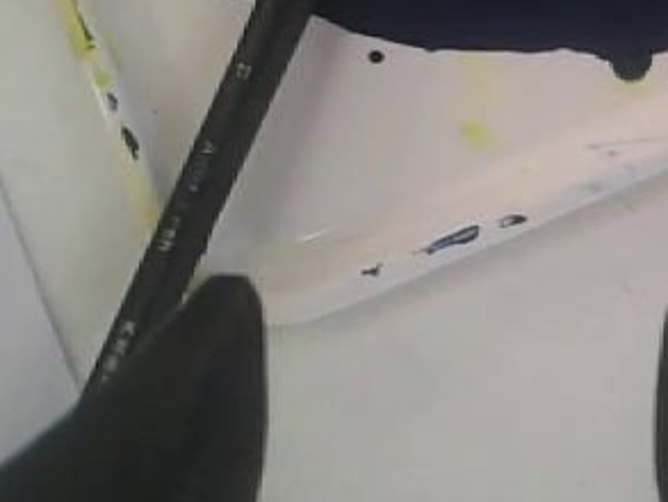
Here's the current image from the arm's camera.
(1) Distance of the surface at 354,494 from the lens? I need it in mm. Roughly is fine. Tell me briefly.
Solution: That's 271mm.
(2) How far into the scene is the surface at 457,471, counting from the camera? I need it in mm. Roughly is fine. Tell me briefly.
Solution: It's about 270mm away.
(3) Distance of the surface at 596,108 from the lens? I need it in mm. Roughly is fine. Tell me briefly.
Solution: I'd say 274mm.
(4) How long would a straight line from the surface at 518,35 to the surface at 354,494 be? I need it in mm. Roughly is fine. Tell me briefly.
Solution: roughly 118mm
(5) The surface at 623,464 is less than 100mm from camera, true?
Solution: No
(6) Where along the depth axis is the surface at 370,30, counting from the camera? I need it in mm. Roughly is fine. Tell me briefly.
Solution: Its depth is about 282mm.
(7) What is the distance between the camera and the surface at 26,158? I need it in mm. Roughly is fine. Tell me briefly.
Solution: I'd say 288mm.
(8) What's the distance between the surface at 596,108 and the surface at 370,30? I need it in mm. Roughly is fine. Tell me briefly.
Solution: Somewhere around 61mm.
